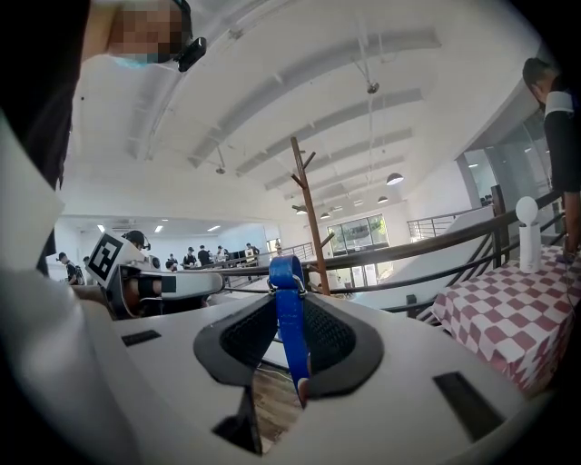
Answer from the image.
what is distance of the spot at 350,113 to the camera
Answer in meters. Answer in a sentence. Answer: Measured from the camera, the spot at 350,113 is 2.370 m away.
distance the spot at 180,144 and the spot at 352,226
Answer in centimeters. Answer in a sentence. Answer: The segment joining the spot at 180,144 and the spot at 352,226 has a length of 713.9 cm.
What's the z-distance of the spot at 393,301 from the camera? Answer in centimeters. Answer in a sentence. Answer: In this image, the depth of the spot at 393,301 is roughly 183.4 cm.
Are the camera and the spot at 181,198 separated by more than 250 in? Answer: No
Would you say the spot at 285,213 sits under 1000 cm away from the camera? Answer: Yes
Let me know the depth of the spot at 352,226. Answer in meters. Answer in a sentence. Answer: The camera sees the spot at 352,226 at a depth of 6.538 m.
